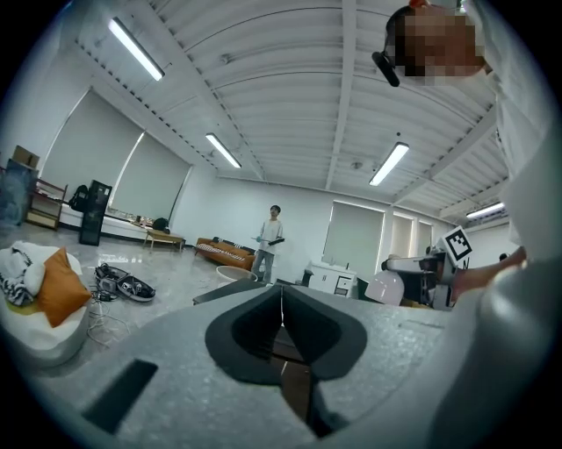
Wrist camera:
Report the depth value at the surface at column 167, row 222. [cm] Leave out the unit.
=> 316.2
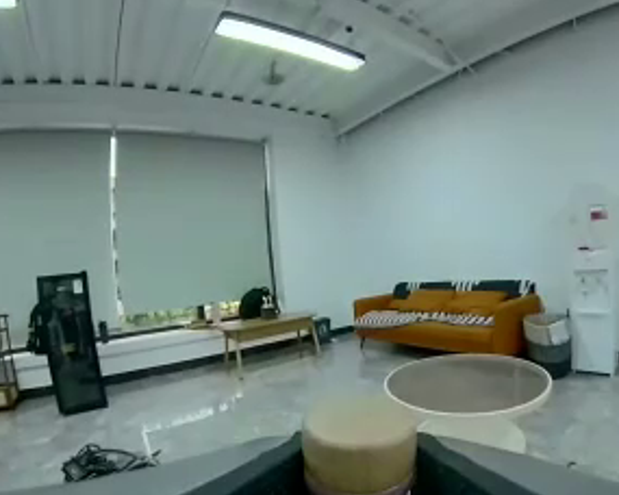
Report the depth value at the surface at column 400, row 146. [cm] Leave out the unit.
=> 366.7
